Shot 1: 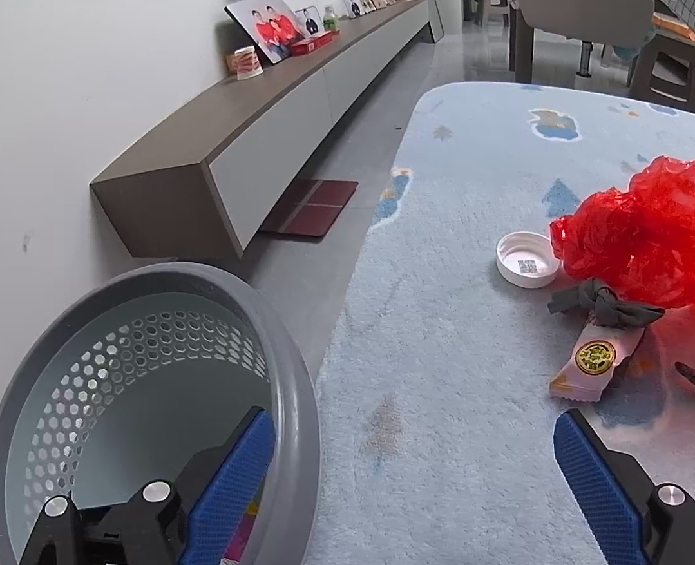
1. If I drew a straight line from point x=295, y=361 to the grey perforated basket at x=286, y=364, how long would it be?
0.6 centimetres
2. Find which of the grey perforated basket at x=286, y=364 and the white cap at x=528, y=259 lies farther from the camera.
the white cap
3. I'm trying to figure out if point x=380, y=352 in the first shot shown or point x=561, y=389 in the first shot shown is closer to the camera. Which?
point x=561, y=389 in the first shot shown
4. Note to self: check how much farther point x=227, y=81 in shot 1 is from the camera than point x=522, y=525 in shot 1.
83.5 centimetres
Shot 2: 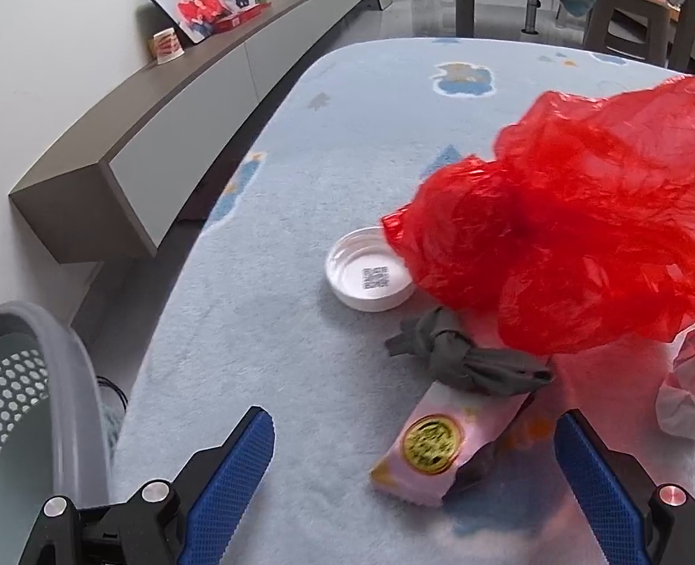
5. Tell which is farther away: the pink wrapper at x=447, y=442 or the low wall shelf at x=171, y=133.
the low wall shelf
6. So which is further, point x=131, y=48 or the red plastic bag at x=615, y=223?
point x=131, y=48
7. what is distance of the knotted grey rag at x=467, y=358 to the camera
10.2 centimetres
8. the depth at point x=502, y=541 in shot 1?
12.3 centimetres
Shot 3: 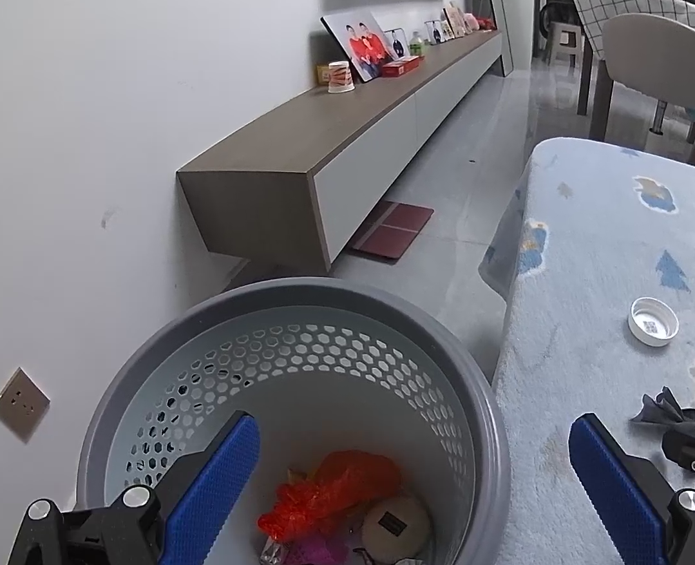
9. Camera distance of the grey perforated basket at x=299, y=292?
28.4 centimetres
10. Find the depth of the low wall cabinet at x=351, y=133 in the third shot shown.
71.3 centimetres
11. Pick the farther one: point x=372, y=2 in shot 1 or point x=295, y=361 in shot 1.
point x=372, y=2 in shot 1
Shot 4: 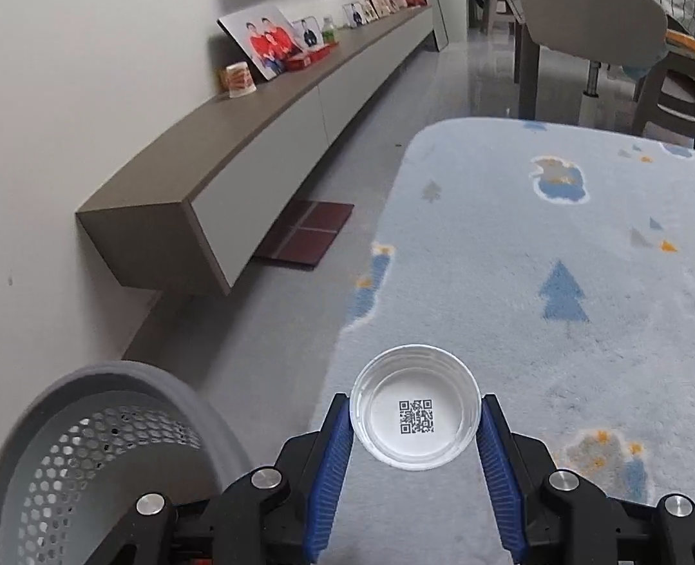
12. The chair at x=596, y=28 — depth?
62.4 centimetres
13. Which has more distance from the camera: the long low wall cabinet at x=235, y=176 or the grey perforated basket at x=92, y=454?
the long low wall cabinet
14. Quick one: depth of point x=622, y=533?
5.2 centimetres
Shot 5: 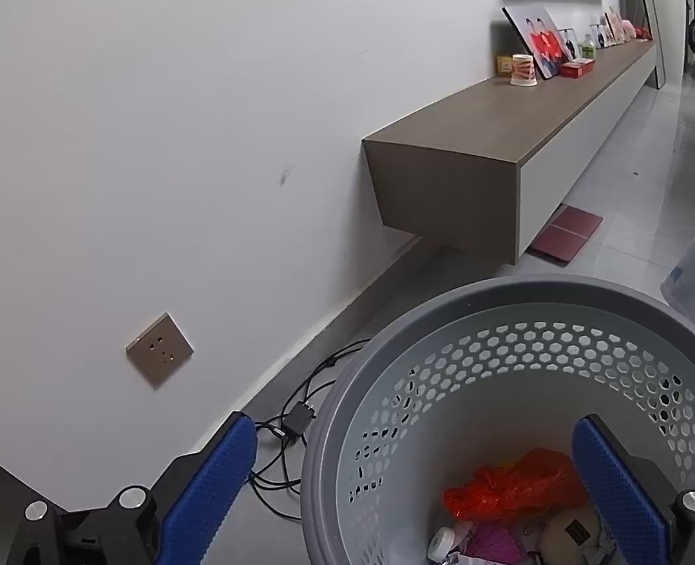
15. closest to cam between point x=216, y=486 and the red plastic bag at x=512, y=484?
point x=216, y=486
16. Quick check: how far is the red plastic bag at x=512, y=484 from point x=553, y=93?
88.4 centimetres
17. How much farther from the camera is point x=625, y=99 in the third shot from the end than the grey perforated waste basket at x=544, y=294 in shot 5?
203.9 centimetres
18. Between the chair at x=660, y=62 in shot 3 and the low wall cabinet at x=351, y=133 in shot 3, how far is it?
78.9 centimetres
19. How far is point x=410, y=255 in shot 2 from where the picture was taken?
13.0 centimetres
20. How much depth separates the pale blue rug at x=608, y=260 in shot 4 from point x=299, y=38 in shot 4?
85.9 centimetres
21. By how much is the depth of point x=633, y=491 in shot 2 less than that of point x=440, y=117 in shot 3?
117.9 centimetres
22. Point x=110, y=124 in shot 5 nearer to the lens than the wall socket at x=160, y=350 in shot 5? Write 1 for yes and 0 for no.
1
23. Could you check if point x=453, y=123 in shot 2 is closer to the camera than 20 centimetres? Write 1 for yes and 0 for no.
0
